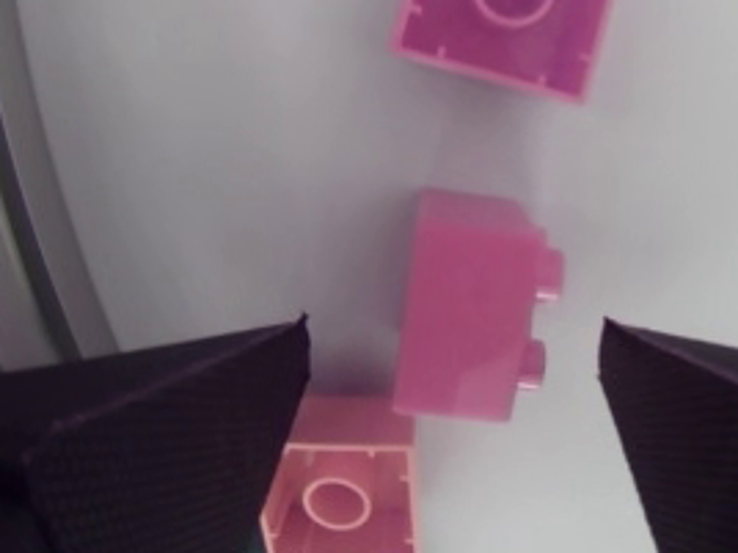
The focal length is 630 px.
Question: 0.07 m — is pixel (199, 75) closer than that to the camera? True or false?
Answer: false

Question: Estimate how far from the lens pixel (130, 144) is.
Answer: 0.123 m

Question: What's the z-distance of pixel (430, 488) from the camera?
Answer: 0.138 m

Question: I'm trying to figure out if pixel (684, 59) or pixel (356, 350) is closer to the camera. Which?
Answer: pixel (684, 59)

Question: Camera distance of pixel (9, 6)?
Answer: 0.115 m

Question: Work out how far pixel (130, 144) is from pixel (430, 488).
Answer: 0.099 m

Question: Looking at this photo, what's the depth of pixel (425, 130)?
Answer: 0.115 m

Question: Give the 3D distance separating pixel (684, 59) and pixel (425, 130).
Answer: 0.053 m

